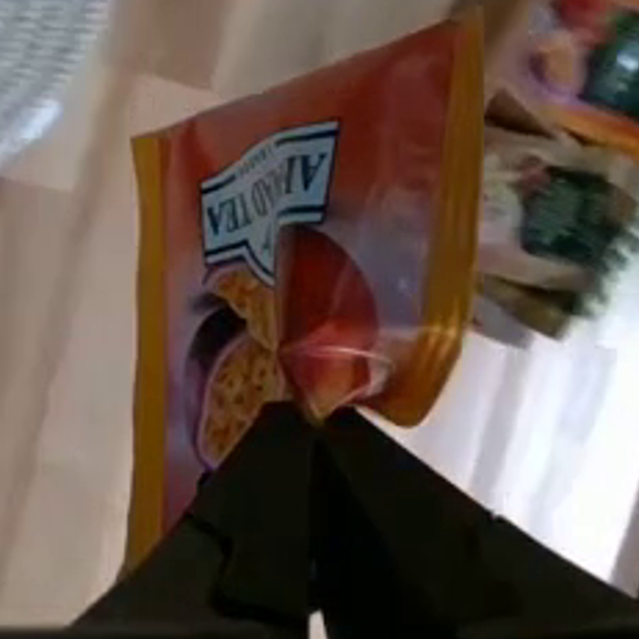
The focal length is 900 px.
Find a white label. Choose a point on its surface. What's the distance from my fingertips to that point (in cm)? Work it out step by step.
Where the fingertips would meet: at (322, 433), depth ~ 10.9 cm
White label: at (264, 195), depth ~ 11.6 cm
Ahead = object depth - fingertip depth = 11.6 - 10.9 = 0.7 cm
Right of the fingertips ~ -0.7 cm
Down from the fingertips ~ -3.0 cm
Straight-line distance = sqrt(ahead**2 + right**2 + down**2) = sqrt(0.7**2 + (-0.7)**2 + (-3.0)**2) = 3.2 cm
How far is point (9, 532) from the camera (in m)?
0.349
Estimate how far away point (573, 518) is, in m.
0.477
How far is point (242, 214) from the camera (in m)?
0.119
